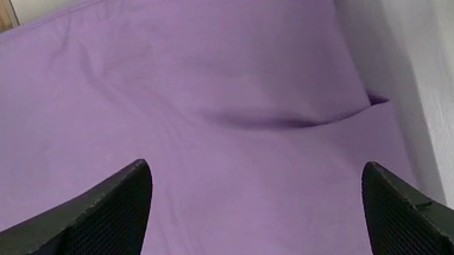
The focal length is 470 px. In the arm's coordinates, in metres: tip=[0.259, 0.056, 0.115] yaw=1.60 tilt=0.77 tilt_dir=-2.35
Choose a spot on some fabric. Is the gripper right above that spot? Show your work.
Fabric: at (209, 69)
Going straight down, the gripper lands at: (356, 101)
Offset right in the image: about -0.079 m
Offset up in the image: about 0.005 m
Image right, in the arm's axes = (cos(yaw), sin(yaw)) = (cos(1.60), sin(1.60)) = (-0.029, 1.000)
Image up, in the arm's axes = (-sin(yaw), cos(yaw)) = (-1.000, -0.029)
Move = offset right * image right + offset up * image up = -0.079 * (-0.029, 1.000) + 0.005 * (-1.000, -0.029) = (-0.003, -0.079) m
Goal = tip + move = (0.259, 0.056) + (-0.003, -0.079) = (0.256, -0.023) m
Distance to move = sqrt((-0.003)^2 + (-0.079)^2) = 0.079 m
Lined up (within 0.02 m)? 0.079 >= 0.02, so no
